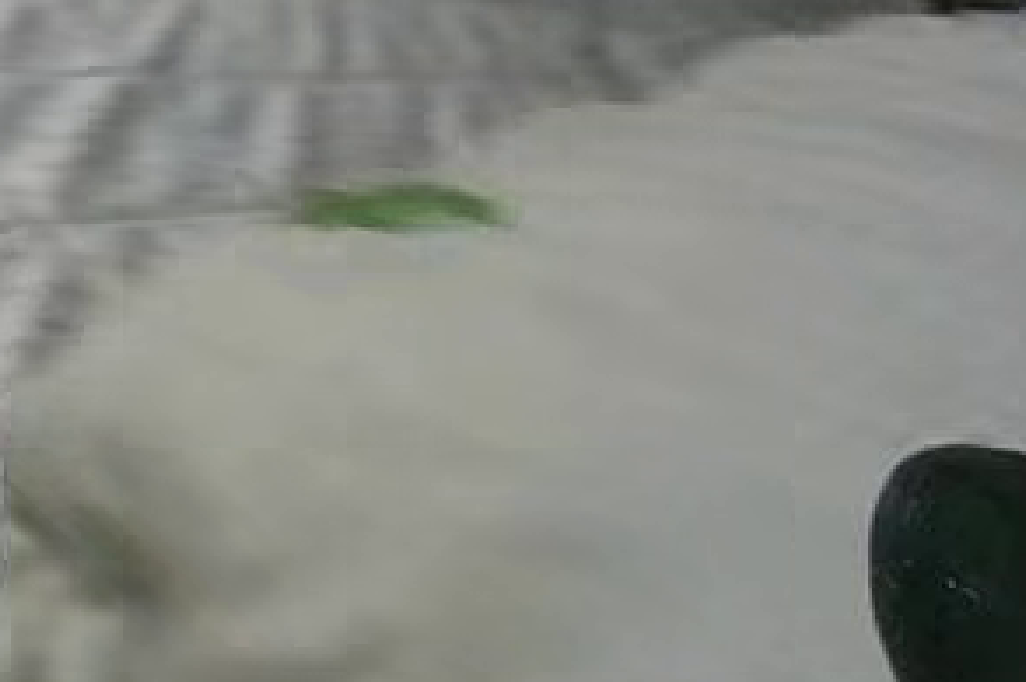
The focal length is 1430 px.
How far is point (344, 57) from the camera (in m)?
0.655
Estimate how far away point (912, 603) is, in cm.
10.1
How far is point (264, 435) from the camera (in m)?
0.224
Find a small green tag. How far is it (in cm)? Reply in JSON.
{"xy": [400, 201], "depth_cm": 27.0}
